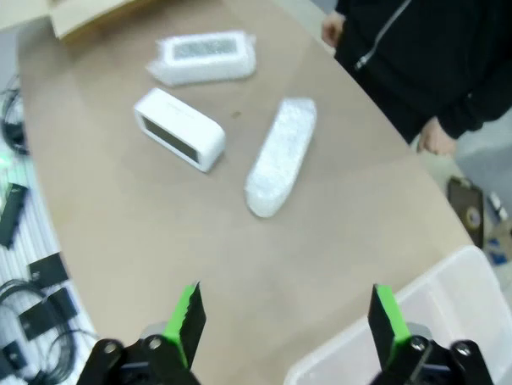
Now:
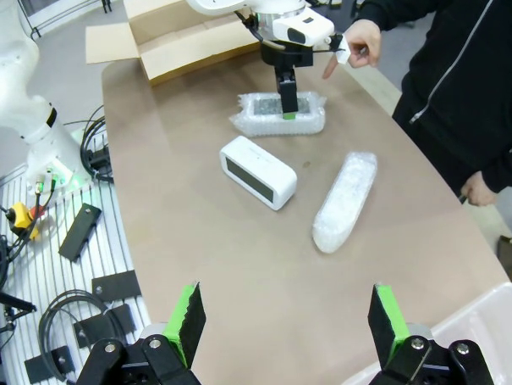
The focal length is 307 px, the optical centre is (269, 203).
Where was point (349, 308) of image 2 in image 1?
[294, 276]
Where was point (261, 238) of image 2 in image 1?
[189, 205]
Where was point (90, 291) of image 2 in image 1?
[27, 279]
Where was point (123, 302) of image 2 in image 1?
[60, 286]
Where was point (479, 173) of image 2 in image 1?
[435, 119]
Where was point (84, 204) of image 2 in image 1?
[10, 184]
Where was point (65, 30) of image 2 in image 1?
out of view
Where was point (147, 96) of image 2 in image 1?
[61, 56]
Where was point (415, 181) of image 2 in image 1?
[361, 128]
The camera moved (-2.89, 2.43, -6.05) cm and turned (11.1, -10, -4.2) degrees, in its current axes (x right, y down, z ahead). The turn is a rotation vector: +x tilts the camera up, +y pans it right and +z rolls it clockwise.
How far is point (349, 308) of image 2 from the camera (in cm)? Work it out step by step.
Same point in image 1: (294, 276)
Lens distortion: too large to triangulate
Depth: about 44.1 cm
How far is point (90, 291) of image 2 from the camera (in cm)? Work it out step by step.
Same point in image 1: (27, 279)
Lens distortion: too large to triangulate
Depth: about 59.5 cm
